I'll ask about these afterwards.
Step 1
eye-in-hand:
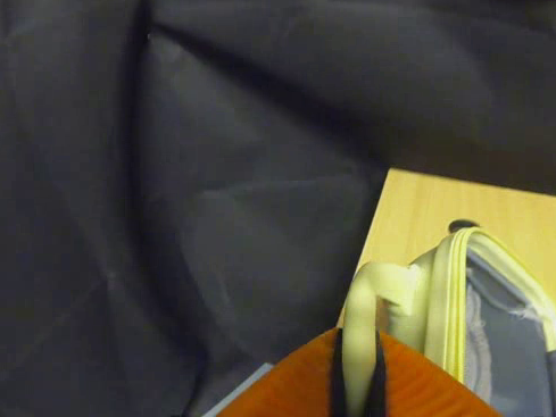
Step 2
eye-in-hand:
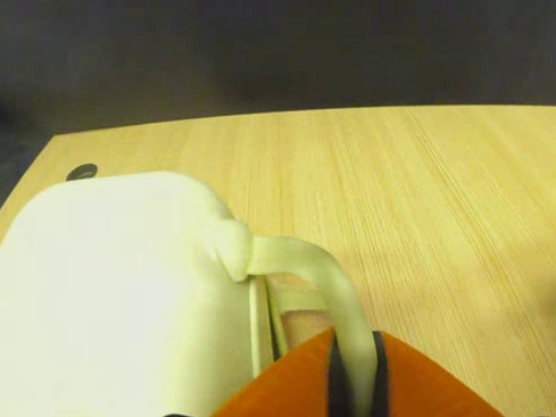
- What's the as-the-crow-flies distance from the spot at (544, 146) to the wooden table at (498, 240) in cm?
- 25.9cm
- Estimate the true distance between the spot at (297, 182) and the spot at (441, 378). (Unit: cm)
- 42.4cm
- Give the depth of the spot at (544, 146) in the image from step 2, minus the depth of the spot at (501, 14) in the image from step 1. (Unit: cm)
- 13.1cm
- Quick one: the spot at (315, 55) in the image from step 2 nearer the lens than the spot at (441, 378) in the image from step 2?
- no
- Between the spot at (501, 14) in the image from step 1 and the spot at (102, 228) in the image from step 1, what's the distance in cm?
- 67.0cm
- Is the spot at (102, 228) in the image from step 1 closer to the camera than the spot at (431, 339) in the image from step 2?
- no
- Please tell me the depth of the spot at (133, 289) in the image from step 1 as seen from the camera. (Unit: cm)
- 58.3cm
